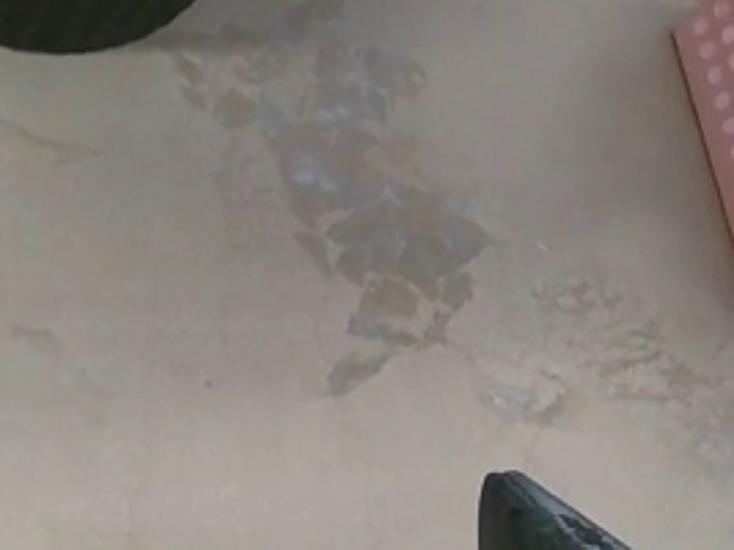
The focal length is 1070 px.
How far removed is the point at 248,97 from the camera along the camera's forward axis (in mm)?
469

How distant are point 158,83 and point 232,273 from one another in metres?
0.09

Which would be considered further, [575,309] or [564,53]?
[564,53]

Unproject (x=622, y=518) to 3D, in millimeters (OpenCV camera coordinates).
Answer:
(115, 110, 489)

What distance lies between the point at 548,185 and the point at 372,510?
0.631 feet

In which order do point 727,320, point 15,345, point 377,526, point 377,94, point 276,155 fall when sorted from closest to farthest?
point 15,345, point 377,526, point 276,155, point 377,94, point 727,320

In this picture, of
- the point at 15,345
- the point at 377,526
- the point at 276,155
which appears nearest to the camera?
the point at 15,345

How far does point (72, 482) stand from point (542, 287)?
0.790 feet

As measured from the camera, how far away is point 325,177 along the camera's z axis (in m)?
0.47

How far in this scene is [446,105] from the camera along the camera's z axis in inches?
20.52

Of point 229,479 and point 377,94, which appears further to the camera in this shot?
point 377,94

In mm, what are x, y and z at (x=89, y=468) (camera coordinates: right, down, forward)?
(-102, 71, 383)

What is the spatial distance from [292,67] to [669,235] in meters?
0.21

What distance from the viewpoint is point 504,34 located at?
21.85 inches

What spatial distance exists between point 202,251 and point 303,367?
6.3cm

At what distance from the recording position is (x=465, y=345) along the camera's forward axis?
0.48 m

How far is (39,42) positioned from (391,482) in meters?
0.23

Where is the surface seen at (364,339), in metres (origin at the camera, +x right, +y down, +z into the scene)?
(-0.002, 0.028, 0.456)

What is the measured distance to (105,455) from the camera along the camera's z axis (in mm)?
387

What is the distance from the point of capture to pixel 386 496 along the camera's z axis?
43.7 cm

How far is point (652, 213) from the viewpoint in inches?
22.13

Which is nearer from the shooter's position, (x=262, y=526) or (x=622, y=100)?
(x=262, y=526)

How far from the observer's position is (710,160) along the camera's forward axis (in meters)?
0.60
